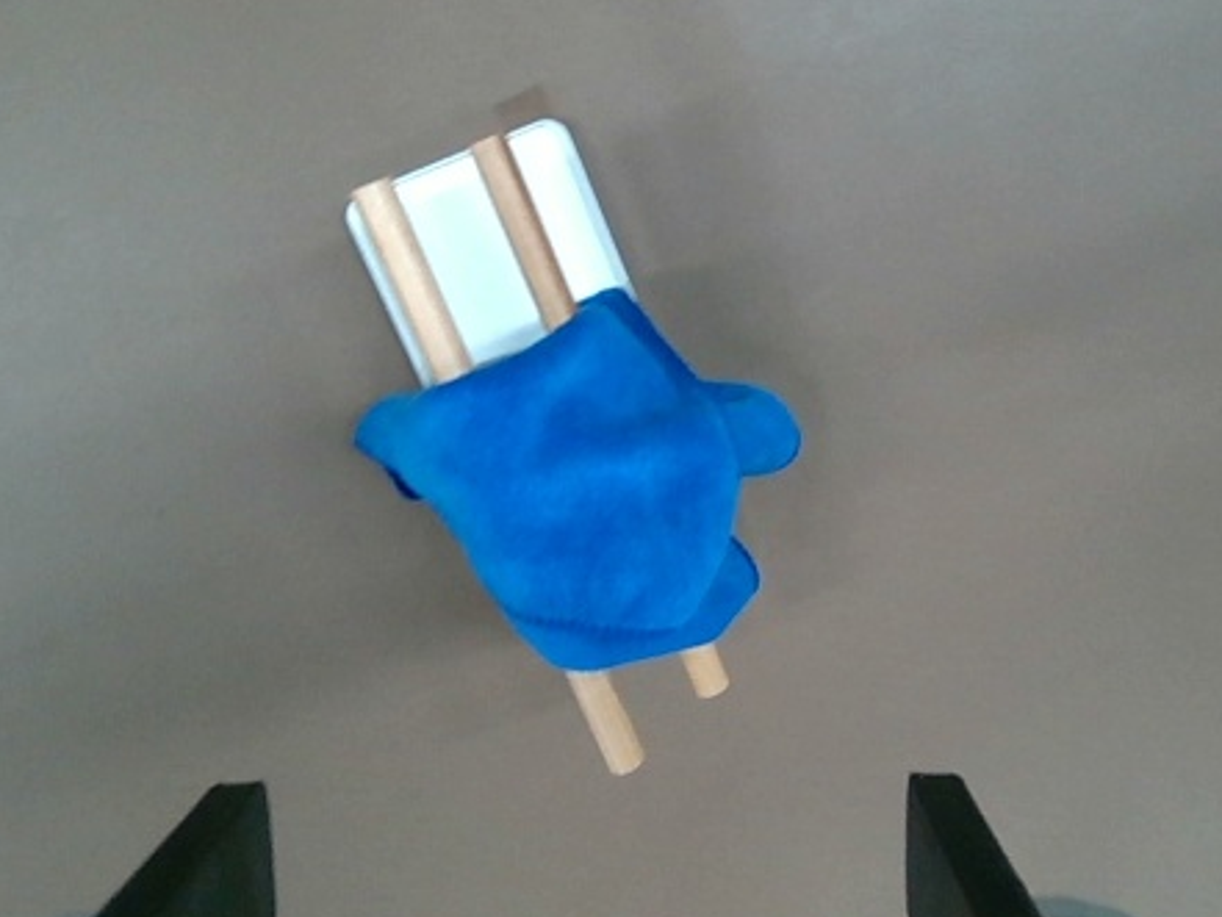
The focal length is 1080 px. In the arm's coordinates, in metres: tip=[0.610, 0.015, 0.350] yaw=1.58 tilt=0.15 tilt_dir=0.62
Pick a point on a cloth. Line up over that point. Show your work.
Cloth: at (583, 464)
Spot straight below the gripper: (577, 435)
Gap right in the image ≈ 0.001 m
Gap up in the image ≈ -0.009 m
Image right, in the arm's axes = (cos(yaw), sin(yaw)) = (cos(1.58), sin(1.58)) = (-0.009, 1.000)
Image up, in the arm's axes = (-sin(yaw), cos(yaw)) = (-1.000, -0.009)
Move = gap right × image right + gap up × image up = 0.001 × (-0.009, 1.000) + (-0.009) × (-1.000, -0.009) = (0.009, 0.001) m
New position = tip + move = (0.610, 0.015) + (0.009, 0.001) = (0.619, 0.016) m
Distance to move = √(0.009² + 0.001²) = 0.009 m
Already lined up (within 0.02 m)? 0.009 < 0.02, so yes
